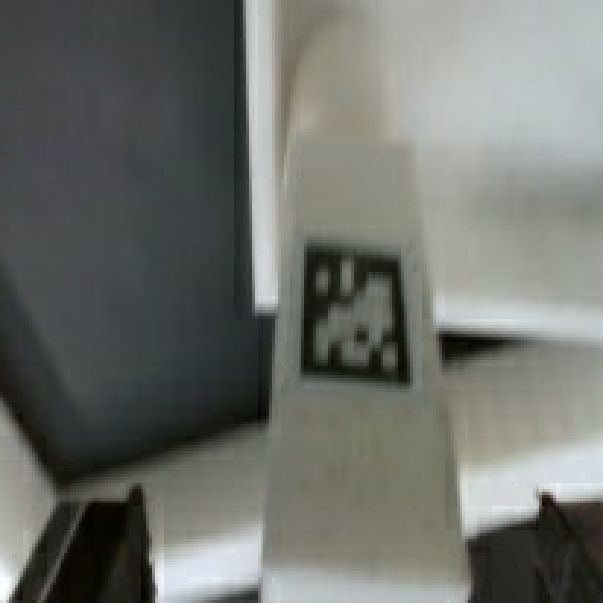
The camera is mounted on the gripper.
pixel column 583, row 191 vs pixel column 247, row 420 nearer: pixel column 583, row 191
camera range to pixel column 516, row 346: 18.6 centimetres
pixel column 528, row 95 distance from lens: 14.3 centimetres
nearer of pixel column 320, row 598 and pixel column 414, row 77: pixel column 320, row 598
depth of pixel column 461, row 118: 14.8 centimetres
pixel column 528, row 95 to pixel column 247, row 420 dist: 13.9 centimetres
